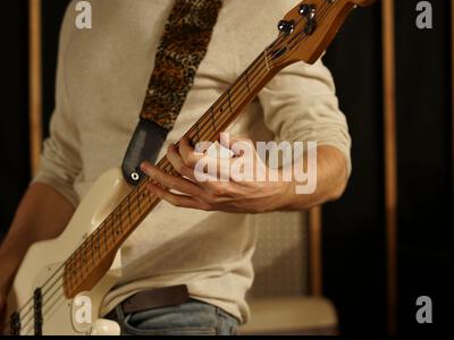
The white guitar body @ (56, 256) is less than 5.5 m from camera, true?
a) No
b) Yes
b) Yes
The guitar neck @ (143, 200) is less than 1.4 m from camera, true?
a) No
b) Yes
a) No
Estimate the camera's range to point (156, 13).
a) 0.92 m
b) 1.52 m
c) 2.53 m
c) 2.53 m
